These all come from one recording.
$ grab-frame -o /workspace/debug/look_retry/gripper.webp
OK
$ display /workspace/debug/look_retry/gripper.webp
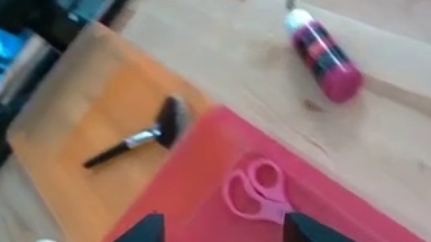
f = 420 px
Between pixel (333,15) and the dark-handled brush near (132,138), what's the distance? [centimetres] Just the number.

24.7

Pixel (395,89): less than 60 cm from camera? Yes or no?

yes

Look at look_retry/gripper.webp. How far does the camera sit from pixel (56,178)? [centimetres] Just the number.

54.1

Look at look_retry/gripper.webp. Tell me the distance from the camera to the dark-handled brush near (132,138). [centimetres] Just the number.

48.3

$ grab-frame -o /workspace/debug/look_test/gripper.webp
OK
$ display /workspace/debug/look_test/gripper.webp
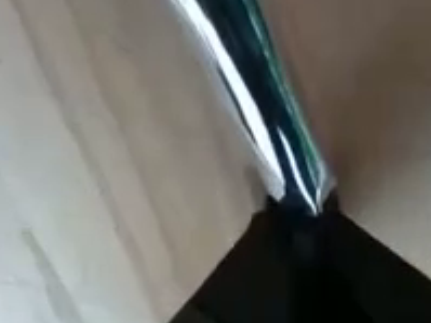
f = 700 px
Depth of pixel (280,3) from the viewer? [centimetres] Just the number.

8.7

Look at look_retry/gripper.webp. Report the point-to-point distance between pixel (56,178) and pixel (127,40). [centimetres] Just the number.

21.2

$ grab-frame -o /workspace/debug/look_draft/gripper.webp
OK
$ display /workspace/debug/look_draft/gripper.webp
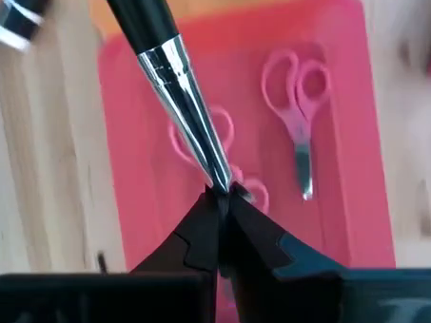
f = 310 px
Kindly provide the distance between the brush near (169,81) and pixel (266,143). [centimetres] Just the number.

20.5

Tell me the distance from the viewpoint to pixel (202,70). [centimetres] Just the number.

27.8

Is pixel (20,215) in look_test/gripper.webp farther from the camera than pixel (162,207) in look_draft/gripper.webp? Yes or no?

no

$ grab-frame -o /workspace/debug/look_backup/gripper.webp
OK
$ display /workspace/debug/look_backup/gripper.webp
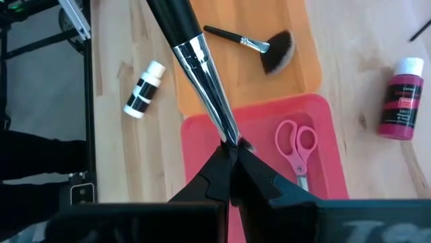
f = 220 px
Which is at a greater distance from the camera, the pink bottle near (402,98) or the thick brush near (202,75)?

pink bottle

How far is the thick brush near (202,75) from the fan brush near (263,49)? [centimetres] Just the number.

28.5

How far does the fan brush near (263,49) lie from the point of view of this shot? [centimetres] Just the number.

33.8

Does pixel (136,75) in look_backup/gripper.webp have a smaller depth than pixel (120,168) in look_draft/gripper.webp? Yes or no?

no

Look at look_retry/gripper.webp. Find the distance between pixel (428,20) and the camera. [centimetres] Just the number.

37.7

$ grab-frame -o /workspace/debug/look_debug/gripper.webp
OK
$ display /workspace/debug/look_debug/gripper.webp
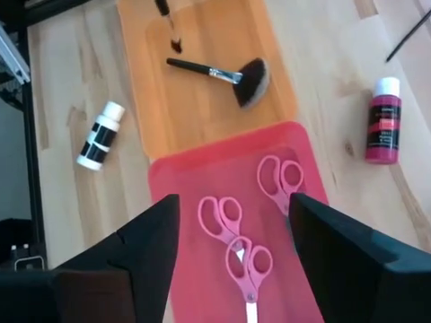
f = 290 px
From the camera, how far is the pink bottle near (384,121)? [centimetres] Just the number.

32.7

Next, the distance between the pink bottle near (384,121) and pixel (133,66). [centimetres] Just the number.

35.8

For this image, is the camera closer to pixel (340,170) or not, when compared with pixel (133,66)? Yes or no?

yes

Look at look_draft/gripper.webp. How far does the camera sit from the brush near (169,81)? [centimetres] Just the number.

7.8

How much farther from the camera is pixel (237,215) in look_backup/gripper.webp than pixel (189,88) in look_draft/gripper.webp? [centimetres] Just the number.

24.4

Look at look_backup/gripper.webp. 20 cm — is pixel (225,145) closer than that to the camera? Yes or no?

yes

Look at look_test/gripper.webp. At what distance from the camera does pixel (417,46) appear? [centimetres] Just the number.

8.6

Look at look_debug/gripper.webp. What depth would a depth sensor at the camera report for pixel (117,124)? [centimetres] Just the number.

42.2

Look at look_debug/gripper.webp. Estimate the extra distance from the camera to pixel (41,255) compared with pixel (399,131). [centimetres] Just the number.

6.5

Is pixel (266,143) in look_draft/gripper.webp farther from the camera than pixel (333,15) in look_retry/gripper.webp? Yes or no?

no

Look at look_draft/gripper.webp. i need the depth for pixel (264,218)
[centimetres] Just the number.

8.5

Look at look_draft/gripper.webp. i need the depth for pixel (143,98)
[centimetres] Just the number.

28.6

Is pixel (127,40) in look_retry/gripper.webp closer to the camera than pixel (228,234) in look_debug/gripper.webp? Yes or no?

no

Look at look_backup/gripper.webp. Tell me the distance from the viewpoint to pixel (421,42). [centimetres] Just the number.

28.9

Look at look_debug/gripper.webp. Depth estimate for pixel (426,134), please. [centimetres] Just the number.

34.5

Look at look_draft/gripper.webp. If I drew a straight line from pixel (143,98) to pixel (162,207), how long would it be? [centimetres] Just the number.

10.4

